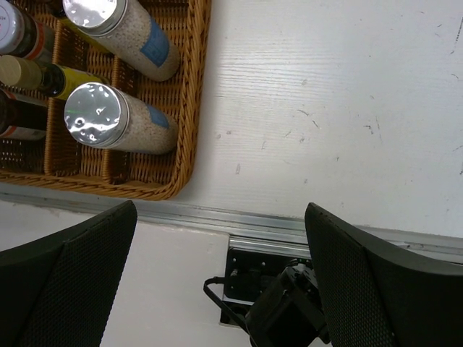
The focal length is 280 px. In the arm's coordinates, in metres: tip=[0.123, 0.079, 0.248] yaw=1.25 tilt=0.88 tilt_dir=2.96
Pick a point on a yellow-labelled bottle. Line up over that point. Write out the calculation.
Yellow-labelled bottle: pixel (53, 79)
Where the gripper would land: (257, 186)
Offset right in the picture ≈ -0.206 m
Offset up in the picture ≈ 0.115 m
Picture right, in the arm's axes = (cos(yaw), sin(yaw)) = (cos(1.25), sin(1.25)) = (0.315, 0.949)
Picture up, in the arm's axes = (-sin(yaw), cos(yaw)) = (-0.949, 0.315)
Move = offset right * picture right + offset up * picture up = -0.206 * (0.315, 0.949) + 0.115 * (-0.949, 0.315) = (-0.174, -0.159) m
Target = tip + move = (0.123, 0.079) + (-0.174, -0.159) = (-0.051, -0.080) m
Length of the move = sqrt((-0.174)^2 + (-0.159)^2) = 0.236 m
Lined up before the move (within 0.02 m)? 0.236 >= 0.02, so no
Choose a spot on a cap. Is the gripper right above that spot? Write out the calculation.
Cap: pixel (95, 108)
Where the gripper would land: (257, 186)
Offset right in the picture ≈ -0.128 m
Offset up in the picture ≈ 0.073 m
Picture right, in the arm's axes = (cos(yaw), sin(yaw)) = (cos(1.25), sin(1.25)) = (0.315, 0.949)
Picture up, in the arm's axes = (-sin(yaw), cos(yaw)) = (-0.949, 0.315)
Move = offset right * picture right + offset up * picture up = -0.128 * (0.315, 0.949) + 0.073 * (-0.949, 0.315) = (-0.110, -0.098) m
Target = tip + move = (0.123, 0.079) + (-0.110, -0.098) = (0.013, -0.019) m
Length of the move = sqrt((-0.110)^2 + (-0.098)^2) = 0.147 m
Lined up (within 0.02 m)? 0.147 >= 0.02, so no
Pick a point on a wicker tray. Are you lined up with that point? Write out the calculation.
Wicker tray: pixel (56, 163)
Where the gripper would land: (257, 186)
Offset right in the picture ≈ -0.269 m
Offset up in the picture ≈ 0.030 m
Picture right, in the arm's axes = (cos(yaw), sin(yaw)) = (cos(1.25), sin(1.25)) = (0.315, 0.949)
Picture up, in the arm's axes = (-sin(yaw), cos(yaw)) = (-0.949, 0.315)
Move = offset right * picture right + offset up * picture up = -0.269 * (0.315, 0.949) + 0.030 * (-0.949, 0.315) = (-0.113, -0.246) m
Target = tip + move = (0.123, 0.079) + (-0.113, -0.246) = (0.010, -0.167) m
Length of the move = sqrt((-0.113)^2 + (-0.246)^2) = 0.271 m
Lined up (within 0.02 m)? 0.271 >= 0.02, so no
